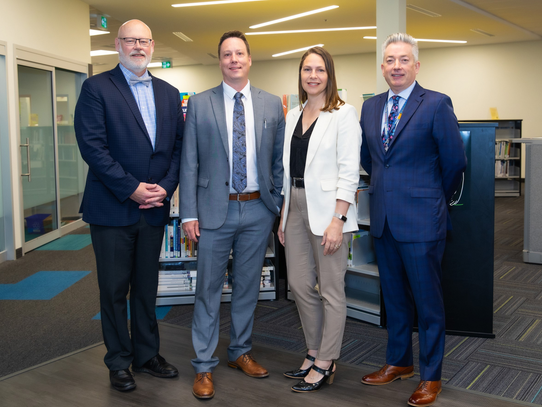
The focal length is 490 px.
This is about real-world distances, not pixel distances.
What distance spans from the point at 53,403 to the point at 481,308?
253 cm

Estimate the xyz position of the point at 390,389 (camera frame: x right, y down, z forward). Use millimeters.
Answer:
(597, 929, 2437)

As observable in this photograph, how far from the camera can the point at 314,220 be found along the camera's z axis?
231 cm

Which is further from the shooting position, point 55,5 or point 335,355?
point 55,5

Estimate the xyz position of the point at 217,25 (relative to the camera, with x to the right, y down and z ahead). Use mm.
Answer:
(-1031, -3432, 9397)

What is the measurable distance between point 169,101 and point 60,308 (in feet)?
7.14

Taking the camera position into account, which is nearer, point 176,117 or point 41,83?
point 176,117

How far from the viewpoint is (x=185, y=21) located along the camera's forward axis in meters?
9.03

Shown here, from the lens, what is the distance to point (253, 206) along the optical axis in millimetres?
2470

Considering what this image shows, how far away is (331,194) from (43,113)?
17.6ft

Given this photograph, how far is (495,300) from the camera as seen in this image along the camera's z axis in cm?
394

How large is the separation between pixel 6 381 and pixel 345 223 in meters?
1.94

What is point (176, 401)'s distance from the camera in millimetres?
2341

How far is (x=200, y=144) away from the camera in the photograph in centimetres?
239

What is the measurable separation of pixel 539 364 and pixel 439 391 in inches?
32.7

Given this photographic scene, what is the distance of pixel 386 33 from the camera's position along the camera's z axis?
18.5 feet

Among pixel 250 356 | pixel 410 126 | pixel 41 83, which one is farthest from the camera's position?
pixel 41 83

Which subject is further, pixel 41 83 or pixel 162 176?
pixel 41 83

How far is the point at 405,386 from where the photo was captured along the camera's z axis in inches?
96.8

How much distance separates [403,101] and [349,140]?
34cm

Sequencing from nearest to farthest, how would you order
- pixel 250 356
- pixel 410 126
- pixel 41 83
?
pixel 410 126 < pixel 250 356 < pixel 41 83

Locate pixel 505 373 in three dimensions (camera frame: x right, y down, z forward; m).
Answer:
(1.28, 0.93, 2.66)

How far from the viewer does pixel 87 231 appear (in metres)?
7.04
